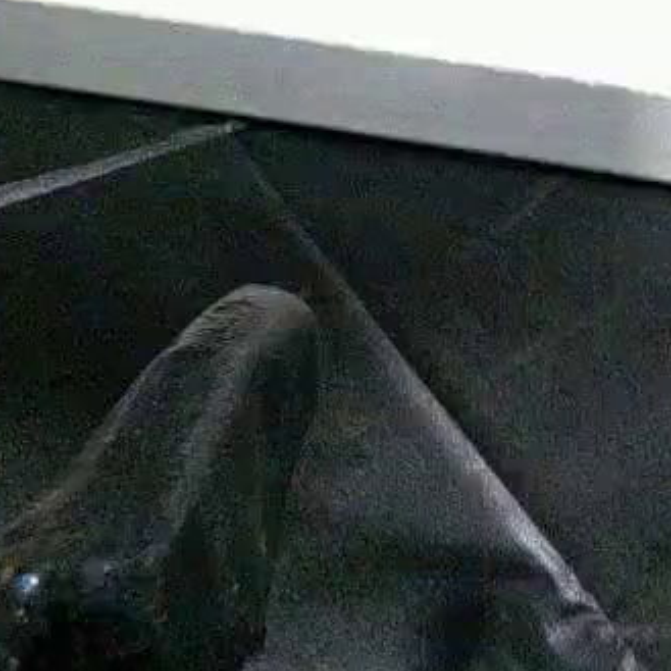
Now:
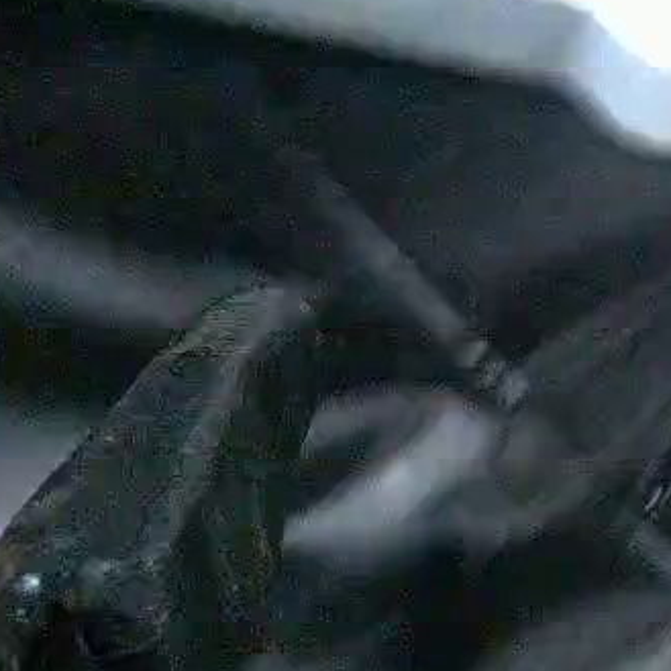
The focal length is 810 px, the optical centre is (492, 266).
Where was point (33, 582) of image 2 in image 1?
on the gripper
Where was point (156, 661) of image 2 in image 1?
on the gripper
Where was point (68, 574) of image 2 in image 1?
on the gripper
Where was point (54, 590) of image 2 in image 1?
on the gripper
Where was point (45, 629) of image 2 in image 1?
on the gripper
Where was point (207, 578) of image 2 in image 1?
on the gripper
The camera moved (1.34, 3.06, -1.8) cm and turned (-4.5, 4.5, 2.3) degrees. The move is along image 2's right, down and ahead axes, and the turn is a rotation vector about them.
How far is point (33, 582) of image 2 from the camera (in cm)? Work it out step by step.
Same point in image 1: it moves with the camera, so can't triangulate
Depth ≈ 5.7 cm
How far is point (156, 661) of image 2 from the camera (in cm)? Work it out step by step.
Same point in image 1: it moves with the camera, so can't triangulate
Depth ≈ 6.0 cm
